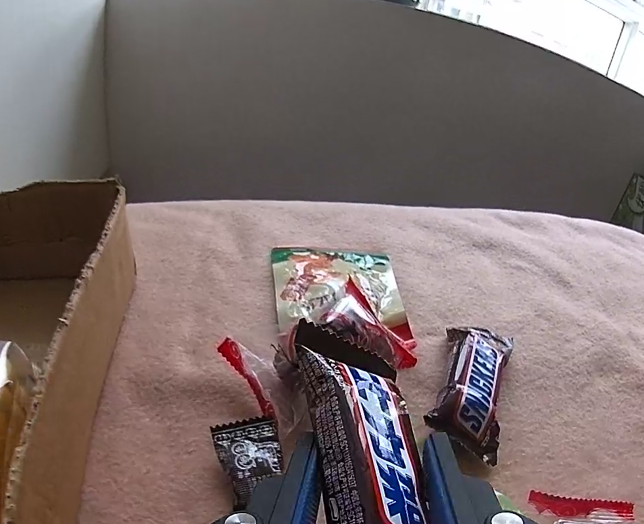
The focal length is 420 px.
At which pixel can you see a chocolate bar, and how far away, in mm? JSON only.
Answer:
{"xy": [375, 470], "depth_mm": 90}

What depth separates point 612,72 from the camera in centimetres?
132.6

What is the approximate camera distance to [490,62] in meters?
0.650

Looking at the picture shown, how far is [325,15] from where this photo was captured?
1.962 feet

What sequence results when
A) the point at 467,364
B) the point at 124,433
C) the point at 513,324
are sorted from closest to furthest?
the point at 124,433, the point at 467,364, the point at 513,324

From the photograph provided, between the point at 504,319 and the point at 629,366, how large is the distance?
0.102 m

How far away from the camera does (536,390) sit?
20.7 cm

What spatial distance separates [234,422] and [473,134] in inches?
28.38

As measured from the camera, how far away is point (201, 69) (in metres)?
0.630

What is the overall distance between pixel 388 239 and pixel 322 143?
0.469 meters

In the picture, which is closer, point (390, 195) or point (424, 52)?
point (424, 52)

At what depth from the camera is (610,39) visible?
125.9cm

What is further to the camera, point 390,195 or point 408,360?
point 390,195

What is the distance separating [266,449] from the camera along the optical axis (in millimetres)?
159

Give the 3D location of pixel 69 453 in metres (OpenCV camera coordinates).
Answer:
(-0.100, 0.067, 0.126)

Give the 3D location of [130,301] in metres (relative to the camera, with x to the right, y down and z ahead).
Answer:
(-0.114, 0.019, 0.228)

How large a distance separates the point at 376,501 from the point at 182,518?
9.9 centimetres

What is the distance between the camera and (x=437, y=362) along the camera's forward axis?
215 mm
